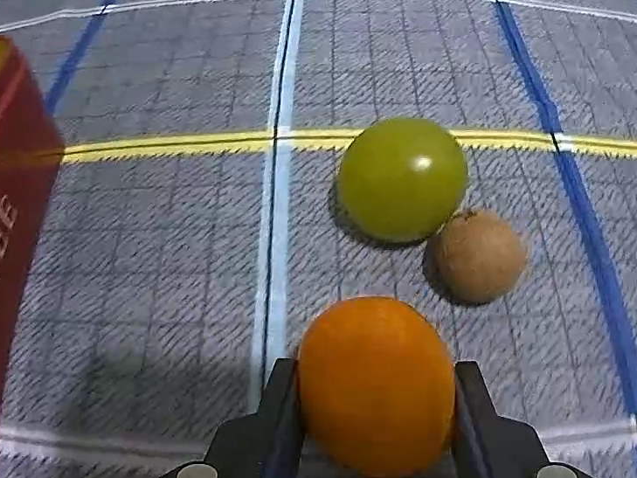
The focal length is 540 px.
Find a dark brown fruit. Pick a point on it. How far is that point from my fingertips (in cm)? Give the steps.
Where the fingertips would meet: pixel (370, 374), depth ≈ 13.1 cm
Dark brown fruit: pixel (481, 256), depth ≈ 13.9 cm
Forward = object depth - fingertip depth = 13.9 - 13.1 = 0.8 cm
Right of the fingertips ≈ 2.9 cm
Down from the fingertips ≈ -2.9 cm
Total distance = √(forward² + right² + down²) = √(0.8² + 2.9² + (-2.9)²) = 4.2 cm
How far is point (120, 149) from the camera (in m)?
0.183
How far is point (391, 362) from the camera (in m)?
0.099
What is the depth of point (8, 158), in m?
0.140
